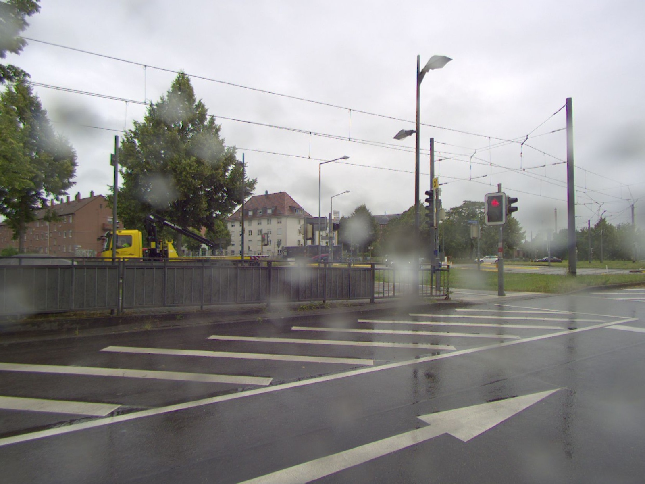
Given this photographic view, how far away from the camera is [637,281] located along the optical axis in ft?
54.7

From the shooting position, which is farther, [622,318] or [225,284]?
[622,318]

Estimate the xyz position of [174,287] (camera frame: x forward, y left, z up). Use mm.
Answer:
(7215, 2746, -811)

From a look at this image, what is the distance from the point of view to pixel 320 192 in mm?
21028

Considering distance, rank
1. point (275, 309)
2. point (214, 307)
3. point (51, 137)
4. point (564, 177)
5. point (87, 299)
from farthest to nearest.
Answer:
point (51, 137) > point (564, 177) > point (275, 309) > point (214, 307) > point (87, 299)

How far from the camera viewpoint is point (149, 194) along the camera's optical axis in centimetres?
2747

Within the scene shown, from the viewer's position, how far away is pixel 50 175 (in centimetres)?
2448

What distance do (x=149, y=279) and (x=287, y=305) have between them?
2813mm

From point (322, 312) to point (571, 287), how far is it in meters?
10.5

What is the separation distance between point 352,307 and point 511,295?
20.1ft

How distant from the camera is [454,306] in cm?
985

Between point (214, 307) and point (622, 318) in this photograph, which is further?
point (622, 318)

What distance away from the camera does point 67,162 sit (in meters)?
27.3

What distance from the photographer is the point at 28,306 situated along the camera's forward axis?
595cm

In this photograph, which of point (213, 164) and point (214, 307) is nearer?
point (214, 307)

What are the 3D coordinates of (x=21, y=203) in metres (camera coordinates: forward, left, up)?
(24.89, 19.56, 2.39)

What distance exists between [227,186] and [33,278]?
27.0 meters

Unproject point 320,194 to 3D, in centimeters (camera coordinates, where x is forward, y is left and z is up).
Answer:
(2107, 15, 243)

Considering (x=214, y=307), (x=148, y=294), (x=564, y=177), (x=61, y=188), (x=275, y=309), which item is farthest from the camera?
(x=61, y=188)

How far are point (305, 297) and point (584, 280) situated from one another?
11.7 metres

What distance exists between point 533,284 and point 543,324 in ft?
24.8

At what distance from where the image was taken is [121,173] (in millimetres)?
30968

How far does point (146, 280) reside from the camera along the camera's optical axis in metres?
6.95
